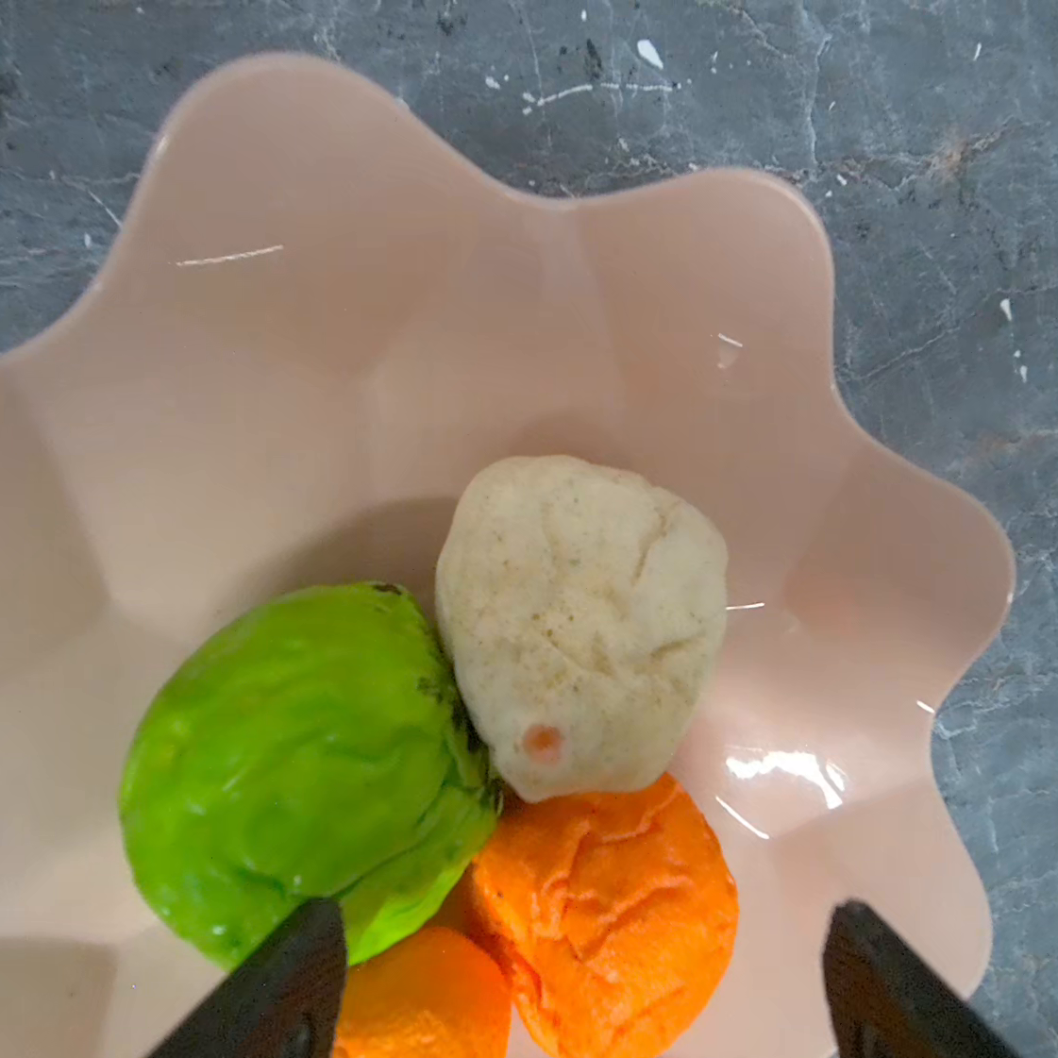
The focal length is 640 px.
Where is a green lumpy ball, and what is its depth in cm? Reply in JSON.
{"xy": [310, 780], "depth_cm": 10.6}
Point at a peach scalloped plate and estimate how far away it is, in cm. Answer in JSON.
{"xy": [348, 324], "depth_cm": 13.3}
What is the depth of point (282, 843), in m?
0.103
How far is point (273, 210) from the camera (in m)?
0.109
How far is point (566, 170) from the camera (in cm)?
18.5
